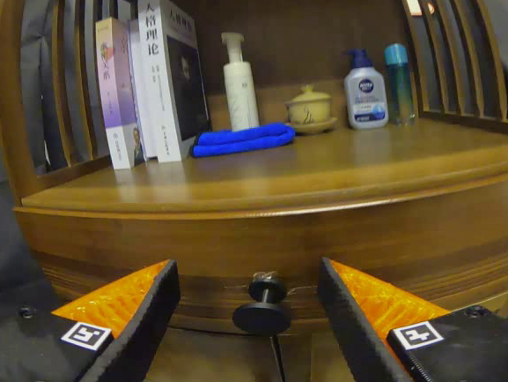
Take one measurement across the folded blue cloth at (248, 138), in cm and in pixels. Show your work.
True span: about 13.7 cm
Edge pixels: (194, 146), (294, 132)
Span in the image = sqrt((294 - 194)^2 + (146 - 132)^2) = 101 px
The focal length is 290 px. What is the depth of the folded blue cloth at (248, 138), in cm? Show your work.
Distance = focal length * true span / span in the image = 290 * 13.7 / 101 = 39.3 cm
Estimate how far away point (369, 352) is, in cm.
6.4
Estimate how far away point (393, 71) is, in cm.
40.2
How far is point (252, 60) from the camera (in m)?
0.523
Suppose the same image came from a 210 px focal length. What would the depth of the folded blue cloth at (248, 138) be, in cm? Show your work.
Distance = focal length * true span / span in the image = 210 * 13.7 / 101 = 28.5 cm
